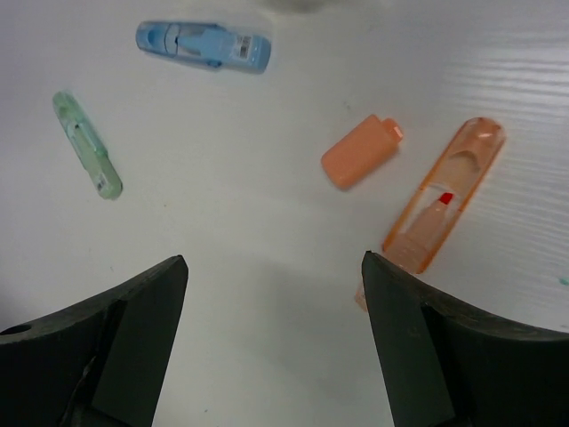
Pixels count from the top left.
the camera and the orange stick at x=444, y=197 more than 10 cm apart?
yes

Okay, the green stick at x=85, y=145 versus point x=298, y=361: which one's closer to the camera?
point x=298, y=361

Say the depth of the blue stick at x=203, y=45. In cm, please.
24.3 cm

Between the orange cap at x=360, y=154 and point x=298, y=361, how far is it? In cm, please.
14.9 cm

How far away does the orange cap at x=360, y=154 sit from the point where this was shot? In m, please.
0.192 m

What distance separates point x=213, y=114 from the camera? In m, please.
0.260 m

